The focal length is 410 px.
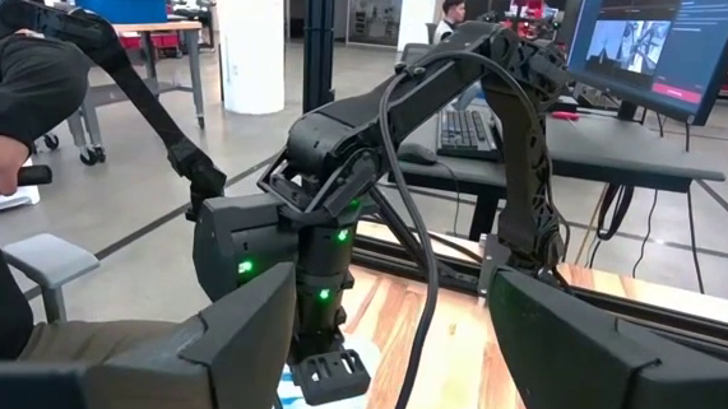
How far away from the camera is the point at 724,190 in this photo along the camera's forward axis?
3612 millimetres

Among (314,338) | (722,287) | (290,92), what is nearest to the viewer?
(314,338)

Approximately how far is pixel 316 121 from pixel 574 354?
28.7 cm

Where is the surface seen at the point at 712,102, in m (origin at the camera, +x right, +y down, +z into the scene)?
(0.591, -0.173, 0.715)

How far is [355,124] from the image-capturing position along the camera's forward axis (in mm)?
318

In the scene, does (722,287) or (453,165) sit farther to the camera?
(722,287)

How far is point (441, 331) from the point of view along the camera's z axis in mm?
599

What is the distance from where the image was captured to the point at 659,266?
7.903ft

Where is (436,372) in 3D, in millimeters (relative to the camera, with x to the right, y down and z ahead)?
(93, 216, 530)

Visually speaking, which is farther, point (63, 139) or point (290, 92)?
point (290, 92)

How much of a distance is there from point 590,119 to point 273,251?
4.274 feet

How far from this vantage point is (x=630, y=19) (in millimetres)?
969

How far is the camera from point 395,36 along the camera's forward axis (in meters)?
5.80

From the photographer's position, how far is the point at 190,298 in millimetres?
1825

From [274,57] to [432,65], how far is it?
414.8 cm

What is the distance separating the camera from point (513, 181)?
22.26 inches

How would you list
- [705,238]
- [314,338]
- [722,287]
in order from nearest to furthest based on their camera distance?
1. [314,338]
2. [722,287]
3. [705,238]

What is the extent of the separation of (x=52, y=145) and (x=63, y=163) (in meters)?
0.24

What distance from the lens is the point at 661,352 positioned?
0.06 meters

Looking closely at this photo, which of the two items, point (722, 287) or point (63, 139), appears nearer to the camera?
point (722, 287)

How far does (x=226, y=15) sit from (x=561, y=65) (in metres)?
4.11

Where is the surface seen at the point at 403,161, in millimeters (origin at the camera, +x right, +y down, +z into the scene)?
(98, -108, 1044)

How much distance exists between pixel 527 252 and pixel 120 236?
2239 mm
